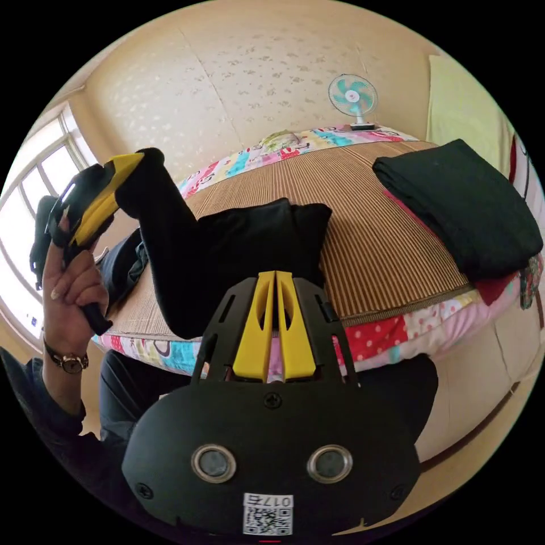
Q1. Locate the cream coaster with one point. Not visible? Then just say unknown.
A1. unknown

